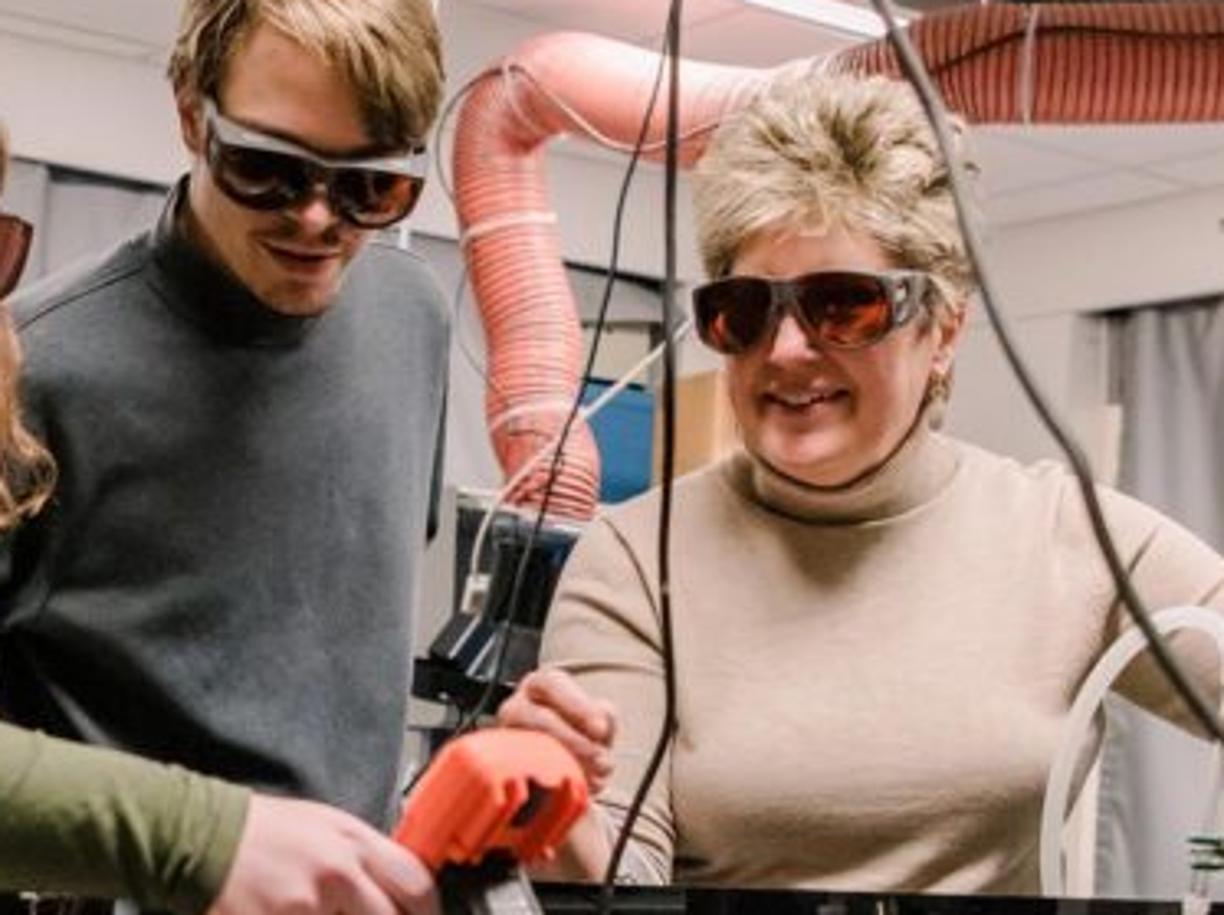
The distance from the camera to pixel [815, 431] exceeds that to the orange handled tool at pixel [493, 851] by 0.71 m.
Pixel [927, 526] sits 2.08 m from the camera.
The distance from the camera to the white tubing at pixel [1094, 726] is 1.96 m.
In camera coordinates, pixel [858, 644] has a depth of 2.03 m.
The distance of the orange handled tool at pixel [493, 851] from the white tubing at pixel [1094, 726] is about 0.77 m.
The depth at pixel [296, 329] is 1.85 m.
A string stretched from pixel [927, 526] to pixel [296, 329] would measure 0.50 m.
